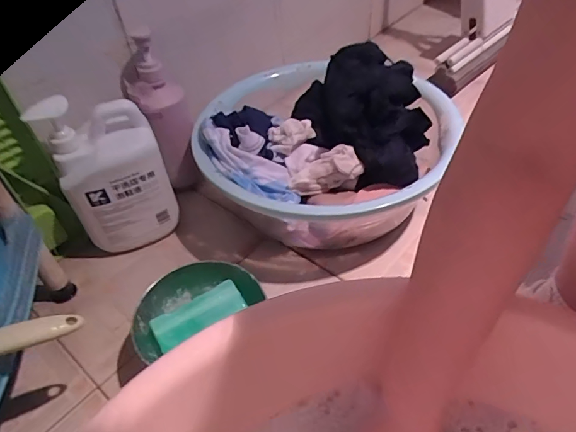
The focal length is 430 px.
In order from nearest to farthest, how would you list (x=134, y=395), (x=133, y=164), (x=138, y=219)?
(x=134, y=395)
(x=133, y=164)
(x=138, y=219)

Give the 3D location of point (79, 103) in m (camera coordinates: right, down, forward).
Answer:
(-0.292, -0.157, 0.596)

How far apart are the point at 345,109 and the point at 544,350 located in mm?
367

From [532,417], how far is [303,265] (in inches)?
12.79

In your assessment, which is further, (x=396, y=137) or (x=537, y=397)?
(x=396, y=137)

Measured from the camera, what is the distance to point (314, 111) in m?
0.650

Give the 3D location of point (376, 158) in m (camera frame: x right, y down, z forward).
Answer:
(0.121, -0.079, 0.582)

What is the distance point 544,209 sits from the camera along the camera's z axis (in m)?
0.272

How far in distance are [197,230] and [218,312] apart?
20.7 cm

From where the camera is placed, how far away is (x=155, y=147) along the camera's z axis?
0.605 meters

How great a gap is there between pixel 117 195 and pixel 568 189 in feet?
1.685

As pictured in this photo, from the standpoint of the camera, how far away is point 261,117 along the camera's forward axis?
697 millimetres

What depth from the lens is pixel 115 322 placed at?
56.7cm

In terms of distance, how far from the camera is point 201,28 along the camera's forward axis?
0.724 metres

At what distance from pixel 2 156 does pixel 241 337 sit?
1.375 ft

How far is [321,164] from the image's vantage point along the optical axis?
588 millimetres

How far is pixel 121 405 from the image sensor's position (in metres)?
0.308

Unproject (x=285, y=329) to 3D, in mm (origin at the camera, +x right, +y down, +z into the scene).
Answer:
(-2, 95, 355)

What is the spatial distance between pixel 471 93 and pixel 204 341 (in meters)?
0.815

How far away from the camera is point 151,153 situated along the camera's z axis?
1.965 ft

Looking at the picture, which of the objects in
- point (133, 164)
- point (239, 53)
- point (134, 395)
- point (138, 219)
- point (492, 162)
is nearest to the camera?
point (492, 162)

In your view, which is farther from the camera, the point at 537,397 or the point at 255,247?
the point at 255,247

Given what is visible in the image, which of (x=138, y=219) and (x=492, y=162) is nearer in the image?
(x=492, y=162)
